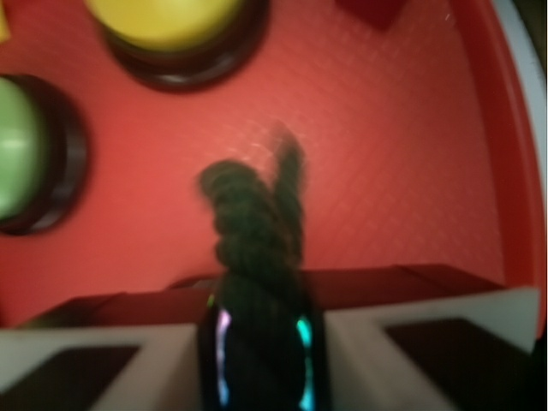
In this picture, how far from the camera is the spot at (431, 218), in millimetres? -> I'd say 140 mm.
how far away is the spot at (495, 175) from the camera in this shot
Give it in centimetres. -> The depth is 13.6 cm.
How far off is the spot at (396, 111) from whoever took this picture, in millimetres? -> 138 mm.
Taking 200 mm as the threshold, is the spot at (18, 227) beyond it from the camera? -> No
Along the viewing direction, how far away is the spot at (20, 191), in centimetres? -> 11.9 cm.
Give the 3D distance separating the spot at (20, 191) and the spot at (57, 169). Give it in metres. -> I'd say 0.019 m.
